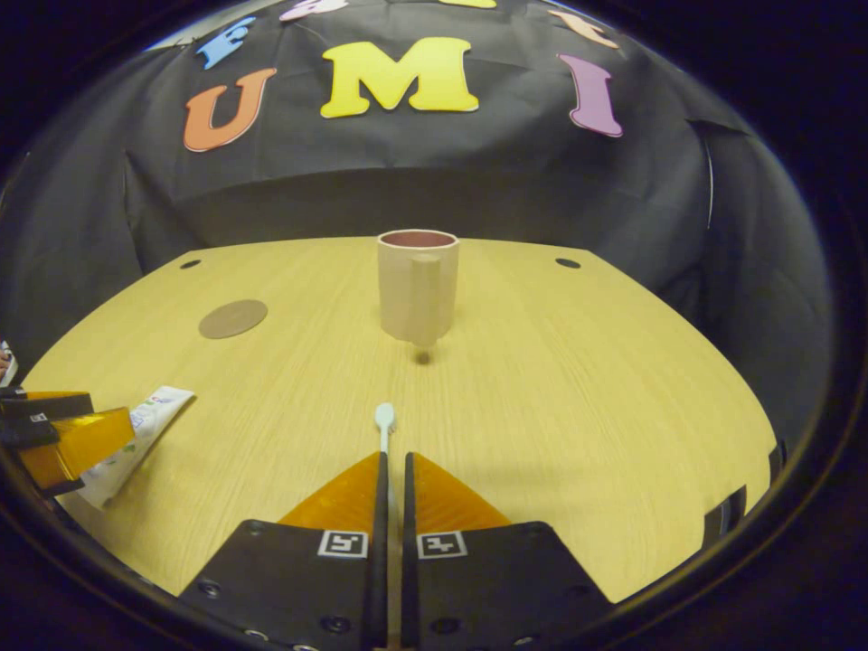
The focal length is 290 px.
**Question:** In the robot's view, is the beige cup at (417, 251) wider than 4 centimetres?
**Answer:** Yes.

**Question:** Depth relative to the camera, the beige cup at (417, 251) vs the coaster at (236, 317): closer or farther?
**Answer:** closer

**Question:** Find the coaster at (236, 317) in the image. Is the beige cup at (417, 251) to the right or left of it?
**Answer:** right

